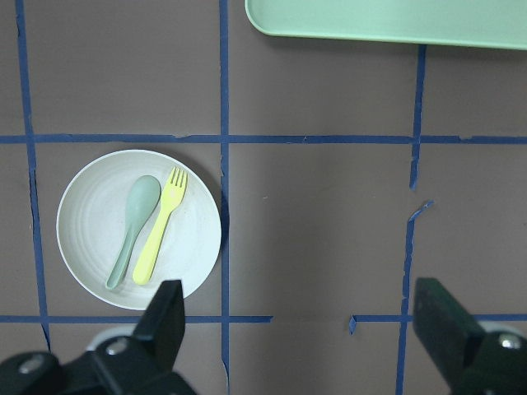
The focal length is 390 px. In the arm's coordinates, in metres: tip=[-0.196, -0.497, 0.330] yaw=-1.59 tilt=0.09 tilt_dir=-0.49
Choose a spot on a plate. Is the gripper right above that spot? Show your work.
Plate: at (86, 246)
Spot straight below the gripper: (274, 195)
Gap right in the picture: about -0.241 m
Gap up in the picture: about -0.062 m
Picture right, in the arm's axes = (cos(yaw), sin(yaw)) = (cos(-1.59), sin(-1.59)) = (-0.019, -1.000)
Picture up, in the arm's axes = (-sin(yaw), cos(yaw)) = (1.000, -0.019)
Move = gap right * picture right + gap up * picture up = -0.241 * (-0.019, -1.000) + (-0.062) * (1.000, -0.019) = (-0.057, 0.242) m
Target = tip + move = (-0.196, -0.497) + (-0.057, 0.242) = (-0.253, -0.255) m
Length of the move = sqrt((-0.057)^2 + 0.242^2) = 0.249 m
Lined up (within 0.02 m)? 0.249 >= 0.02, so no
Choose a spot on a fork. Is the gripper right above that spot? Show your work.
Fork: at (160, 239)
Spot straight below the gripper: (274, 195)
Gap right in the picture: about -0.145 m
Gap up in the picture: about -0.053 m
Picture right, in the arm's axes = (cos(yaw), sin(yaw)) = (cos(-1.59), sin(-1.59)) = (-0.019, -1.000)
Picture up, in the arm's axes = (-sin(yaw), cos(yaw)) = (1.000, -0.019)
Move = gap right * picture right + gap up * picture up = -0.145 * (-0.019, -1.000) + (-0.053) * (1.000, -0.019) = (-0.050, 0.146) m
Target = tip + move = (-0.196, -0.497) + (-0.050, 0.146) = (-0.246, -0.351) m
Length of the move = sqrt((-0.050)^2 + 0.146^2) = 0.154 m
Lined up (within 0.02 m)? 0.154 >= 0.02, so no
